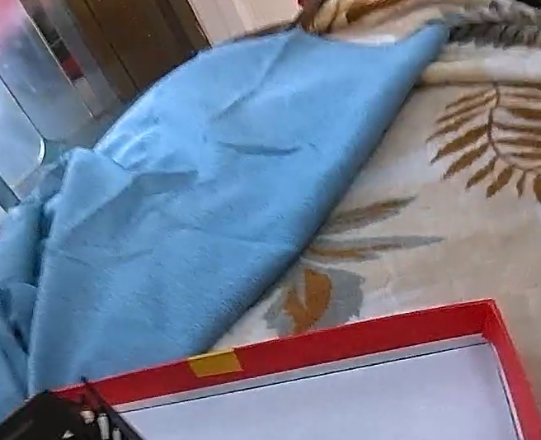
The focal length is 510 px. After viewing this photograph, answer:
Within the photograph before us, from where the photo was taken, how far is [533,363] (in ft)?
0.668

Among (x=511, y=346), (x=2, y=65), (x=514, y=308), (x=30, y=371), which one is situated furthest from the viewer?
(x=2, y=65)

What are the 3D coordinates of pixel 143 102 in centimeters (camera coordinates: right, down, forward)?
(-15.8, -15.0, 60.9)

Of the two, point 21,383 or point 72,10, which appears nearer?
point 21,383

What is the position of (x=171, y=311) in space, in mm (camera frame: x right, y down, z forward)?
(-62, 55, 310)

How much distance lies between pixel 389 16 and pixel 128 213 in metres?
0.329

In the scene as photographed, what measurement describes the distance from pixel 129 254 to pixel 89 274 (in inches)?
1.35

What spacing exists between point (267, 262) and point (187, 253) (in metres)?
0.068

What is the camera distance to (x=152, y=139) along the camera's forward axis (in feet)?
1.769

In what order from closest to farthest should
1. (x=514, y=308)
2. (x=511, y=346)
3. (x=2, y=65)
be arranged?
1. (x=511, y=346)
2. (x=514, y=308)
3. (x=2, y=65)

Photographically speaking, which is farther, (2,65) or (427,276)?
(2,65)

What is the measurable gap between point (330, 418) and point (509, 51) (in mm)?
357

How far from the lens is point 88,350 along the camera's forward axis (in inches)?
12.03

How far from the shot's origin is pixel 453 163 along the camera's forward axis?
1.101 feet

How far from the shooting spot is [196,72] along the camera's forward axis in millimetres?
570

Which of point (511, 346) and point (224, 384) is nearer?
point (511, 346)

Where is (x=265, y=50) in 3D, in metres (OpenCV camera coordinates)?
(-0.010, -0.189, 0.542)

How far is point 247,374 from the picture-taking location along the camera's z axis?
0.791 ft

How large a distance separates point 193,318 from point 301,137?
190 millimetres

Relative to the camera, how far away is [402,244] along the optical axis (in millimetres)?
297

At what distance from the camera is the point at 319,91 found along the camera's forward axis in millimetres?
451

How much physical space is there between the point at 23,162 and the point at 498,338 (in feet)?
2.979

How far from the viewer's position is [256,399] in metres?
0.237
